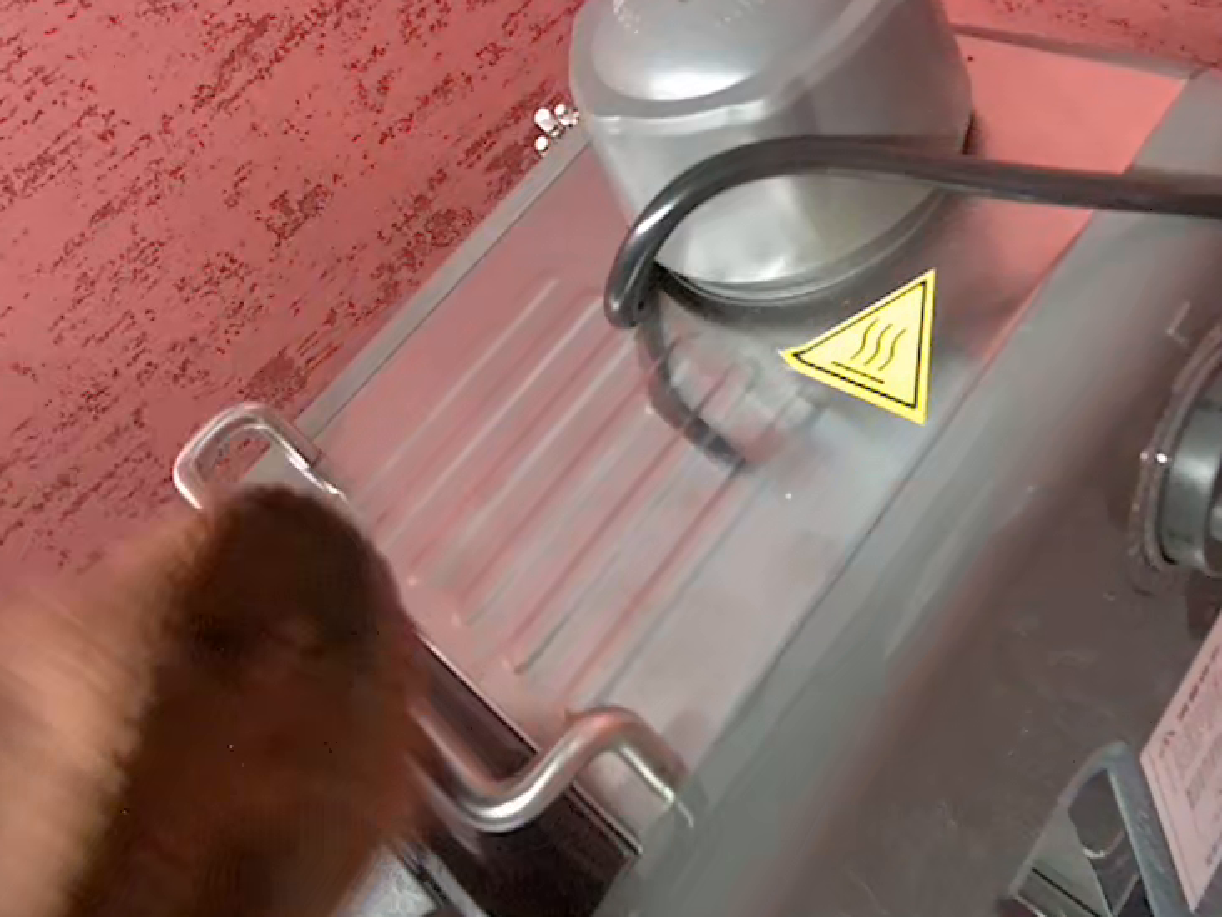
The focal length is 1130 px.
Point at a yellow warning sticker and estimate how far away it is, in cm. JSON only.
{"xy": [863, 356], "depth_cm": 20.7}
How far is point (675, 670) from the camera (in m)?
0.181
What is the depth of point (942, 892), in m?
0.194
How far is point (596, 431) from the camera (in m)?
0.222
